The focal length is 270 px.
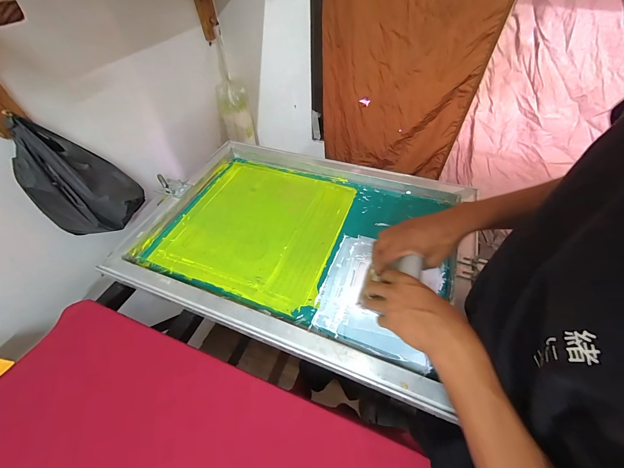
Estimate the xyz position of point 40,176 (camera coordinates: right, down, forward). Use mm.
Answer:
(-469, -99, 460)

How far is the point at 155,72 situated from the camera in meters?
0.678

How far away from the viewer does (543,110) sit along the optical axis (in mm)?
548

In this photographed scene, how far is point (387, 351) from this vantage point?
1.340ft

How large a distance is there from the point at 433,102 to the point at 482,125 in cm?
12.8

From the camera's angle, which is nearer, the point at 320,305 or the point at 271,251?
the point at 320,305

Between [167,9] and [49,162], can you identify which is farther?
[167,9]

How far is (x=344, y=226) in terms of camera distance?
578 millimetres

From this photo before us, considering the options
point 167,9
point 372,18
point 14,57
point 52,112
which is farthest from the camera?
point 167,9

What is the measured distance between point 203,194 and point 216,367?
41.7 cm

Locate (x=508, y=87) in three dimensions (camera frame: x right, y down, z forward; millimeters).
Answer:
(422, -315, 571)

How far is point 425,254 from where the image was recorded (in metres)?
0.381

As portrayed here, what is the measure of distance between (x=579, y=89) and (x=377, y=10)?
420 mm

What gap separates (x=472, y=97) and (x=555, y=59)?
0.150m

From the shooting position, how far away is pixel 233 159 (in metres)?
0.750

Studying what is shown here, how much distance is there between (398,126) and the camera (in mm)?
721

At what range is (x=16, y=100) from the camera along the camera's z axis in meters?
0.447

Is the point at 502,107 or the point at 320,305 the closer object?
the point at 320,305

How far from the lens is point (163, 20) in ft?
2.129

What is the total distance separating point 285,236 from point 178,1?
618mm

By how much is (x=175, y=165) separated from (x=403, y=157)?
0.687 meters

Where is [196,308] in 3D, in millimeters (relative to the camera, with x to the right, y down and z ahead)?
(-195, 125, 449)

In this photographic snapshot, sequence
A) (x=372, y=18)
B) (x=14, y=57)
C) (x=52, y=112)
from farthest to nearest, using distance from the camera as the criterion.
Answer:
(x=372, y=18)
(x=52, y=112)
(x=14, y=57)
